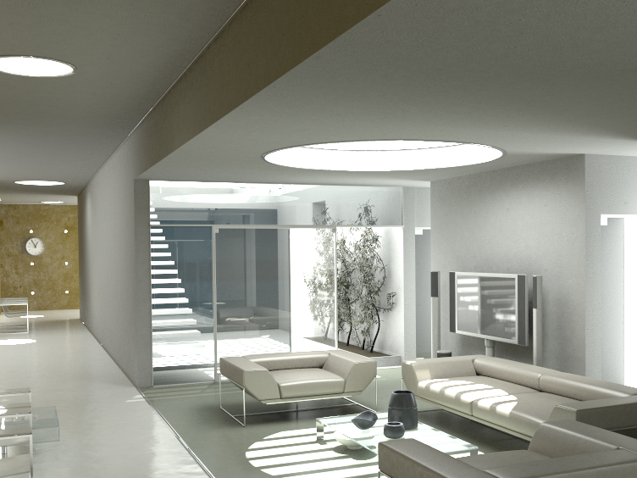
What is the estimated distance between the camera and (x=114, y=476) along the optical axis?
19.3 feet

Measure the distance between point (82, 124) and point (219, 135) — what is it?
3650 mm

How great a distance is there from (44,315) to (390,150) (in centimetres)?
1567

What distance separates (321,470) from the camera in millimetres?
5914

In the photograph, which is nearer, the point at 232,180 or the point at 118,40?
the point at 118,40

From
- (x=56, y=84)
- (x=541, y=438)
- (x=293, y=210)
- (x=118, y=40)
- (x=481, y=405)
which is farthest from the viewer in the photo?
(x=293, y=210)

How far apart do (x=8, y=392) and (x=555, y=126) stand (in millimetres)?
4768

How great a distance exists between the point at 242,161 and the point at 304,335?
11.3 ft

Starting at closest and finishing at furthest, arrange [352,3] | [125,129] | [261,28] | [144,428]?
[352,3] → [261,28] → [144,428] → [125,129]

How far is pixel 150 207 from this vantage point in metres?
9.90

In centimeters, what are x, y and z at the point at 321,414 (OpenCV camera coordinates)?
(3, 188, 800)

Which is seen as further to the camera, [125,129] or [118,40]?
[125,129]

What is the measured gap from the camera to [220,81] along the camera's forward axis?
543 centimetres

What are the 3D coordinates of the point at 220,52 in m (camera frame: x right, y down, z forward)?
(-0.69, -1.32, 5.42)

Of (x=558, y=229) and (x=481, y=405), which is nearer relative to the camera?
(x=481, y=405)

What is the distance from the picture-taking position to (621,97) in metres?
4.72

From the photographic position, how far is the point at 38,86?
23.4 feet

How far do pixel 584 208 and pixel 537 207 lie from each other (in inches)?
30.2

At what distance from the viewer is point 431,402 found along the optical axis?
733cm

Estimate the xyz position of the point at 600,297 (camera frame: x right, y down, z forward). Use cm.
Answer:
(288, 59, 756)

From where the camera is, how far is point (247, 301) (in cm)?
1029

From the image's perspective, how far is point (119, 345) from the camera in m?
11.7

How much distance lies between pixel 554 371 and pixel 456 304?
2.44 metres
